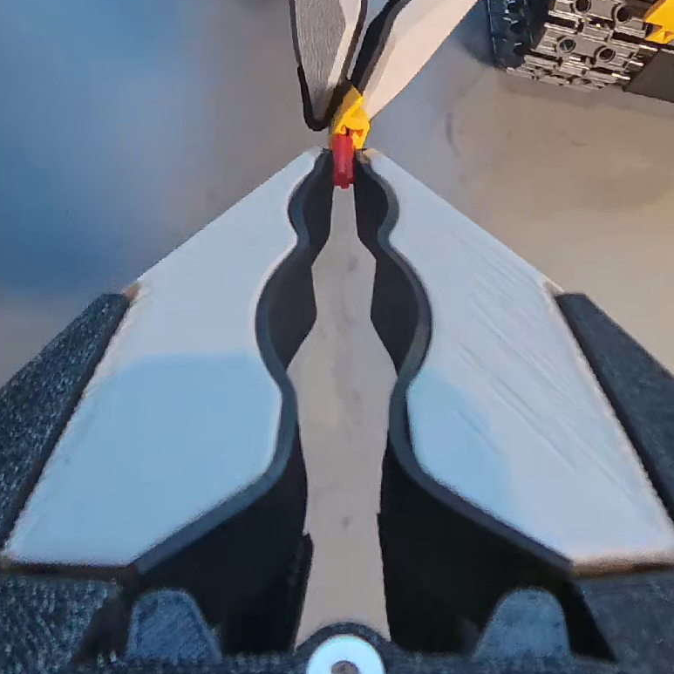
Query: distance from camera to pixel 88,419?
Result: 3.1 inches.
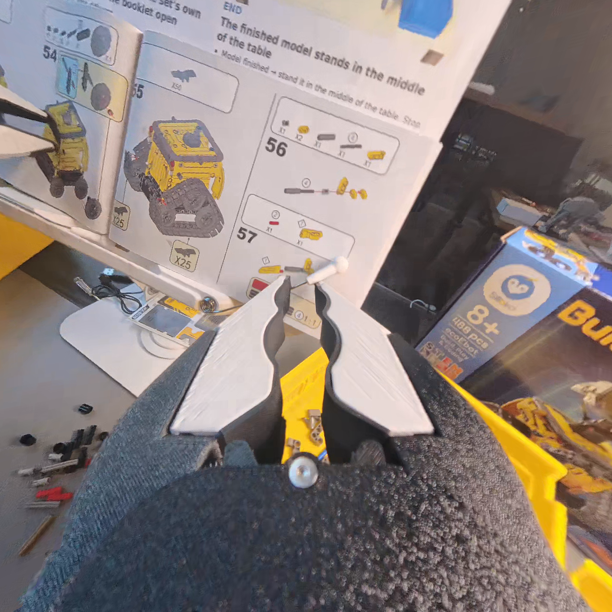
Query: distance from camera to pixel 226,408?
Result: 2.7 inches.
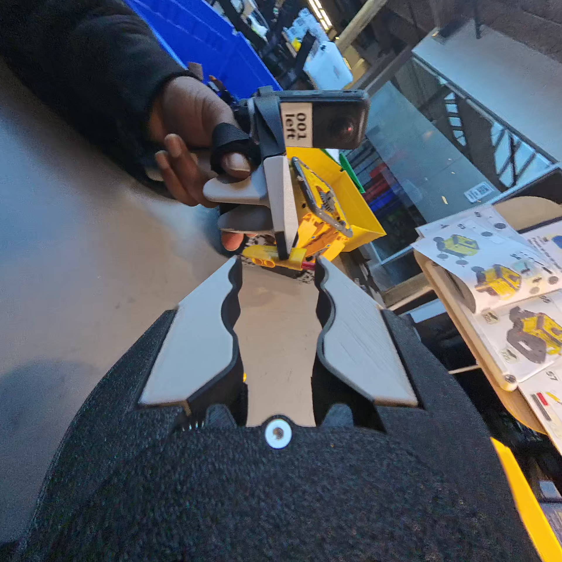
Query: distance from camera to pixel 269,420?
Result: 2.2 inches.
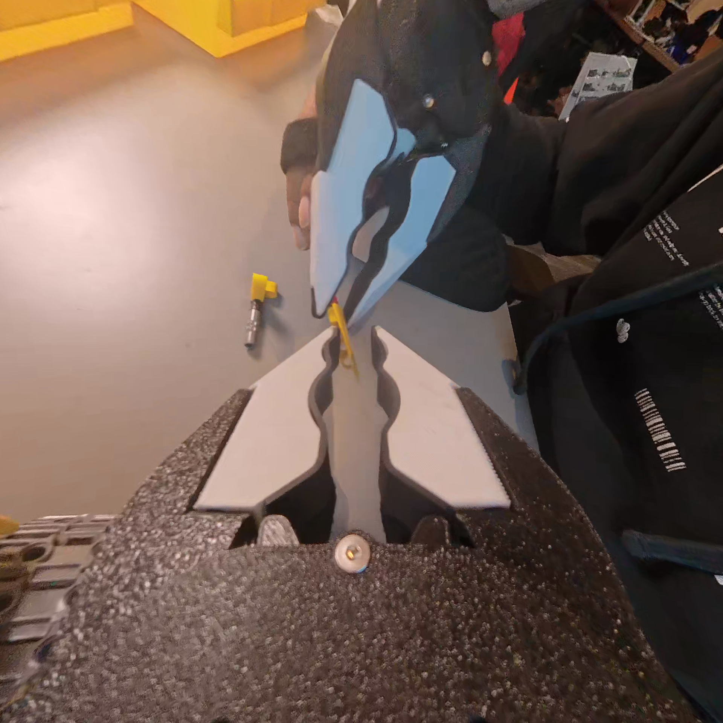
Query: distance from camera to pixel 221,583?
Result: 1.9 inches.
